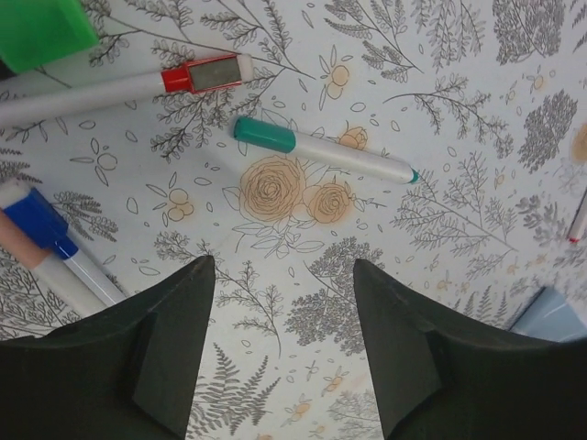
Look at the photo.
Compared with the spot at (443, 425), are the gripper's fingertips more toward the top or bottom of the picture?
top
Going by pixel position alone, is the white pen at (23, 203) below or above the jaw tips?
above
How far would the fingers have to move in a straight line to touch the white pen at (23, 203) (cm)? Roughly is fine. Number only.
11
